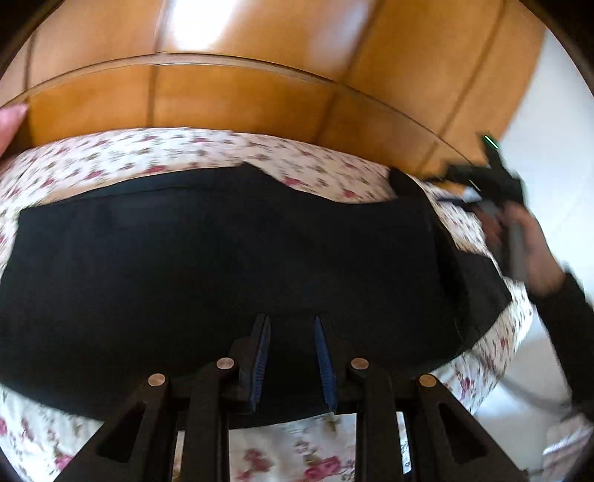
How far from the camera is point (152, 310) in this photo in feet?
0.466

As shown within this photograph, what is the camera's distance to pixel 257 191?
0.249 m

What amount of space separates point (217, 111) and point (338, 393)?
1.611 ft

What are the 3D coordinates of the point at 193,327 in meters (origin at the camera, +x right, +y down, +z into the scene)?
(-0.071, 0.050, 0.147)

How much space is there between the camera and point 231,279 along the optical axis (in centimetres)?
18.1

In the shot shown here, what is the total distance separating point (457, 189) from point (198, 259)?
960 millimetres

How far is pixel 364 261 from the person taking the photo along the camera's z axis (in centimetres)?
23.9

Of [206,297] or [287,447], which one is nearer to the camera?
[287,447]

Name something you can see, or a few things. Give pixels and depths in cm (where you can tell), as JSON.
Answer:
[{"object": "floral bedsheet", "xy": [149, 156], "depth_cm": 26.5}, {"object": "white wall", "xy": [550, 111]}]

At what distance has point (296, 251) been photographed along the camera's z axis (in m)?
0.219

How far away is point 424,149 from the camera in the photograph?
550 mm

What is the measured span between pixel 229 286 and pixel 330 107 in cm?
45.1

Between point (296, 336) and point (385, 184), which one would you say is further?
point (385, 184)

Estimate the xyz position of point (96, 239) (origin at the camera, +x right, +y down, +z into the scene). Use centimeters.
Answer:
(-18.4, -1.7, 15.5)

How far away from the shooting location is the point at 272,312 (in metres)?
0.176

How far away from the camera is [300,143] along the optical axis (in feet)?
1.438

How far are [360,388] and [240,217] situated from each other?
192 millimetres
